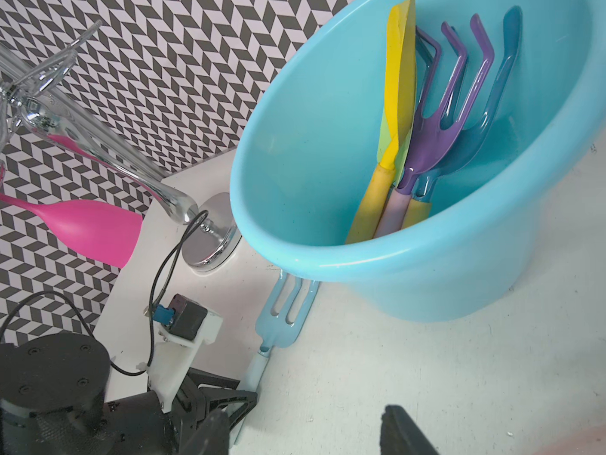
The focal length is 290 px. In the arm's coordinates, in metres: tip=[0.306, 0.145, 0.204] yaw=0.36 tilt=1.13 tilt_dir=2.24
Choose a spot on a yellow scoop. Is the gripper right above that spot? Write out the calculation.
Yellow scoop: pixel (401, 69)
Going straight down, the gripper lands at: (424, 440)
Error right in the picture ≈ 0.063 m (measured parallel to the ground, though from here the point appears left of the landing spot)
Error up in the picture ≈ 0.211 m
Picture right, in the arm's axes = (cos(yaw), sin(yaw)) = (cos(0.36), sin(0.36)) = (0.936, 0.352)
Picture up, in the arm's axes = (-sin(yaw), cos(yaw)) = (-0.352, 0.936)
Move = error right × picture right + error up × picture up = 0.063 × (0.936, 0.352) + 0.211 × (-0.352, 0.936) = (-0.015, 0.220) m
New position = tip + move = (0.306, 0.145) + (-0.015, 0.220) = (0.291, 0.365) m
Distance to move = √((-0.015)² + 0.220²) = 0.221 m
Lined up (within 0.02 m)? 0.221 ≥ 0.02, so no
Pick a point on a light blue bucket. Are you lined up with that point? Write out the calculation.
Light blue bucket: pixel (324, 110)
Going straight down, the gripper lands at: (424, 440)
Error right in the picture ≈ -0.004 m
Error up in the picture ≈ 0.237 m
Picture right, in the arm's axes = (cos(yaw), sin(yaw)) = (cos(0.36), sin(0.36)) = (0.936, 0.352)
Picture up, in the arm's axes = (-sin(yaw), cos(yaw)) = (-0.352, 0.936)
Move = error right × picture right + error up × picture up = -0.004 × (0.936, 0.352) + 0.237 × (-0.352, 0.936) = (-0.087, 0.220) m
New position = tip + move = (0.306, 0.145) + (-0.087, 0.220) = (0.219, 0.365) m
Distance to move = √((-0.087)² + 0.220²) = 0.237 m
Lined up (within 0.02 m)? 0.237 ≥ 0.02, so no
